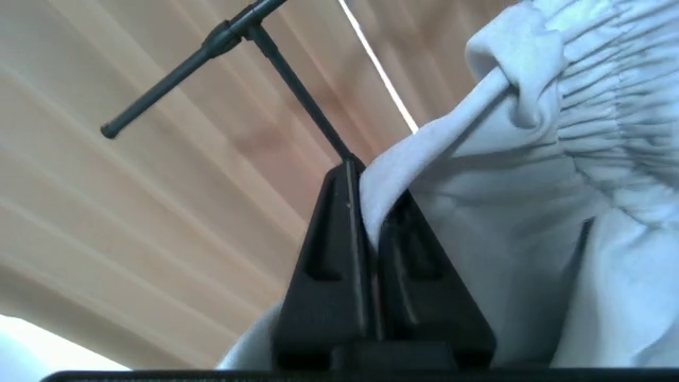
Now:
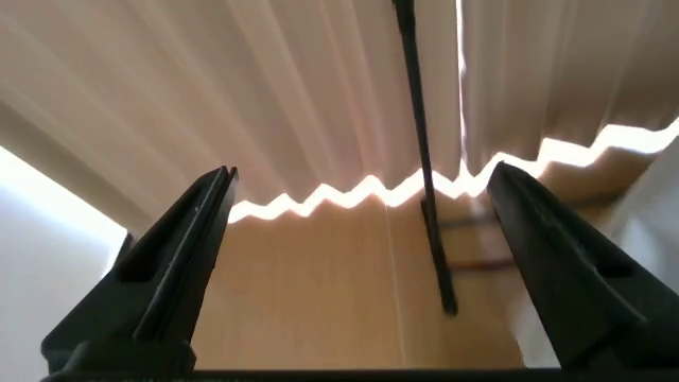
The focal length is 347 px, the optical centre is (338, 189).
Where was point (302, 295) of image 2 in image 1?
out of view
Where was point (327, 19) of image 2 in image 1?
[319, 183]
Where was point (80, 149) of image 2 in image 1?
[142, 329]
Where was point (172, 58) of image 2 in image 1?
[204, 242]
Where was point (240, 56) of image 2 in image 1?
[258, 226]
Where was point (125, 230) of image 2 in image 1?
out of view
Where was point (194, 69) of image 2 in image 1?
[223, 245]
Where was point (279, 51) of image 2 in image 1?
[288, 215]
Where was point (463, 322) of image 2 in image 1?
out of view
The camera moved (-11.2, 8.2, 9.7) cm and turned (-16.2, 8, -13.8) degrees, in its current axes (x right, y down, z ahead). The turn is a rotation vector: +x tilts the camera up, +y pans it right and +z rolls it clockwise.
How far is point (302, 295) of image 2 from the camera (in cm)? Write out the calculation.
In image 1: out of view, so can't triangulate
Depth ≈ 114.1 cm
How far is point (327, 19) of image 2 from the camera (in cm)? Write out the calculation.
In image 1: (319, 183)
Lens distortion: small
With the camera's turn undone = (319, 183) rotated by (16.2, -8, 13.8) degrees = (282, 71)
Shift in y = 71 - 19 = 52 px
Pixels from centre = 71 - 189 = -118 px
Depth = (focal length * move down - pixels from centre * move ahead) / shift = (347 * 8.2 - (-118) * 9.7) / 52 = (2845.4 - (-1144.6)) / 52 = 3990 / 52 = 76.7 cm
